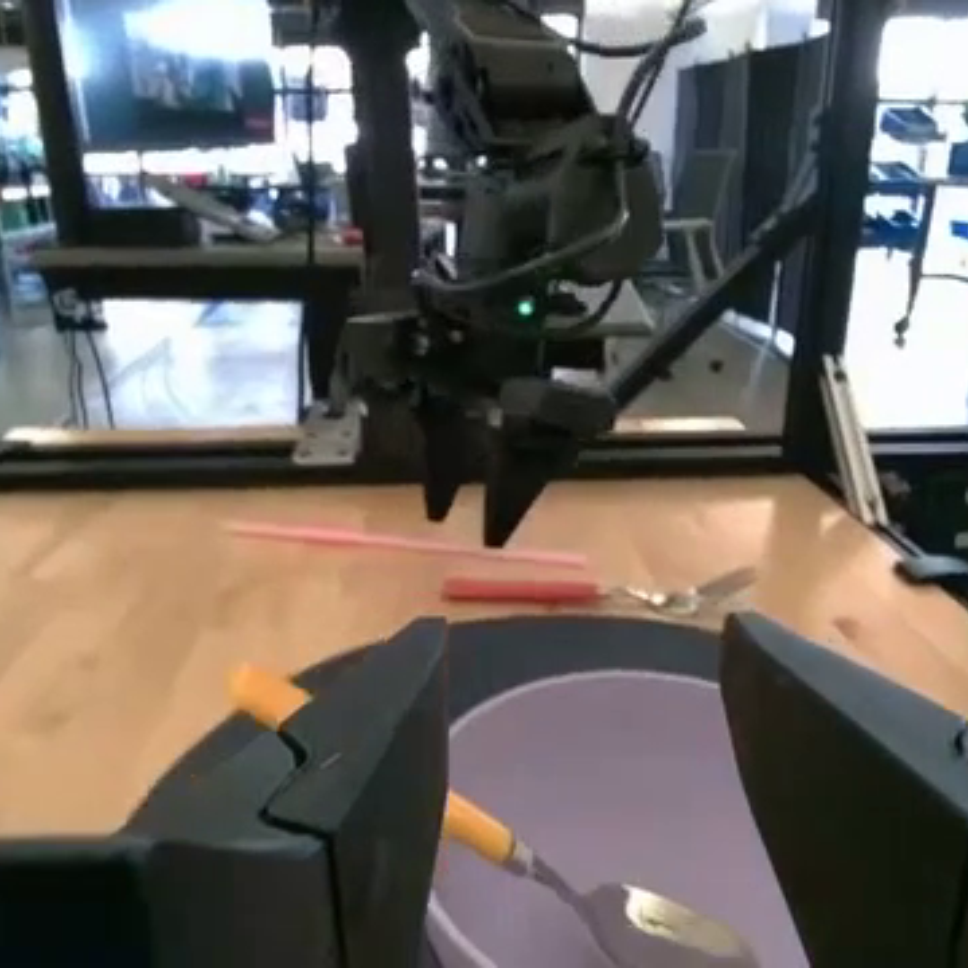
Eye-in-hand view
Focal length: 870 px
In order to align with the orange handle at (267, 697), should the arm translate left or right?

Left, that's it.

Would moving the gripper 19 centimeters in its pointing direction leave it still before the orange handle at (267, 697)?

No.

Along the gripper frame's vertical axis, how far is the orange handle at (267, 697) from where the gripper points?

Move the gripper 6.9 centimeters down.

